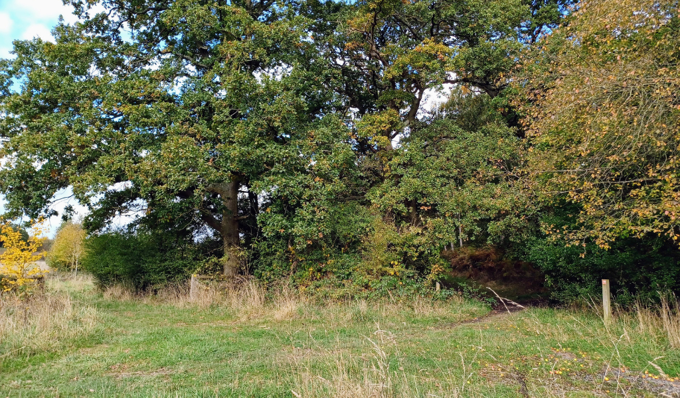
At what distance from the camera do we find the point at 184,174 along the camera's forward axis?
10.2 m

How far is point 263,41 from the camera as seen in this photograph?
11773 mm

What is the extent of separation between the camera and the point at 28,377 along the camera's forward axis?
5133 mm

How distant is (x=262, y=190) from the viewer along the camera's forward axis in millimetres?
10875

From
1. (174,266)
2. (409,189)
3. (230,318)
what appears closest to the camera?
(230,318)

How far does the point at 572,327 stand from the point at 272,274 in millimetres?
7943

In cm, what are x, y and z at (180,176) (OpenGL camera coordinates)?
(-405, 58, -1009)

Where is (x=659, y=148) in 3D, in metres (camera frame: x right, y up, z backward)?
(5.07, 0.80, -6.29)

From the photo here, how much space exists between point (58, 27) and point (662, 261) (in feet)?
55.5

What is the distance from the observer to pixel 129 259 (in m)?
14.3

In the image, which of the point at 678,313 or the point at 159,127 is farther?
the point at 159,127

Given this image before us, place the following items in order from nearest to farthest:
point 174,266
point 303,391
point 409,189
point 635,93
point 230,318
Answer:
point 303,391, point 635,93, point 230,318, point 409,189, point 174,266

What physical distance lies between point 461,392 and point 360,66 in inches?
516

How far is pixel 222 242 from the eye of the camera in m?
14.1

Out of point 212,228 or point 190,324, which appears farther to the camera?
point 212,228

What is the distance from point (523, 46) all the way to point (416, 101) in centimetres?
386

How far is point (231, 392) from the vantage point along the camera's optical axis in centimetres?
431

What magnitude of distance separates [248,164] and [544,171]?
740 centimetres

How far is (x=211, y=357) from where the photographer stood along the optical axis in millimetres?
5961

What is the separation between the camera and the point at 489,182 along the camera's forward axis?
1145 cm

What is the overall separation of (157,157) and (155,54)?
437 cm

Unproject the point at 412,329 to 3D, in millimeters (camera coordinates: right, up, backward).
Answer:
(1479, -2655, -8055)

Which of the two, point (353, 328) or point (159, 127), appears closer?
point (353, 328)
